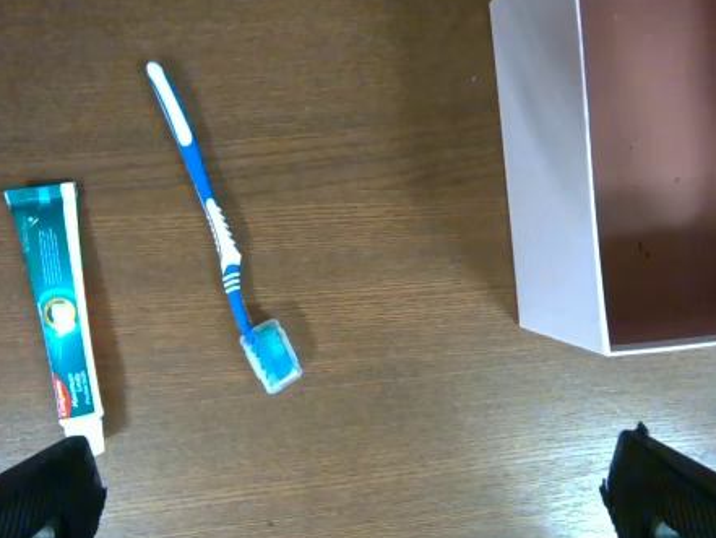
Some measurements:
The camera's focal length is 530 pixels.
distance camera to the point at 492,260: 12 in
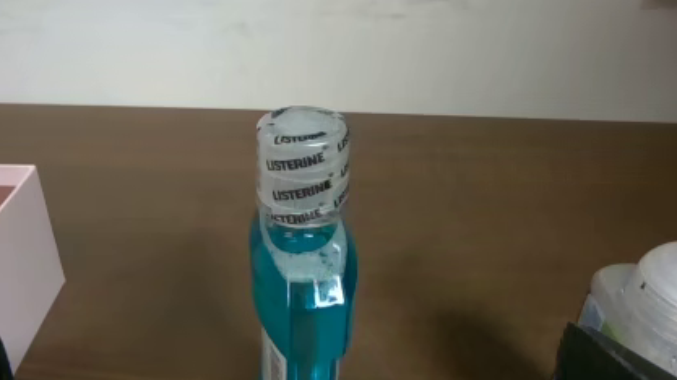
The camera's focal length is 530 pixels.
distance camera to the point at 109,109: 23 in
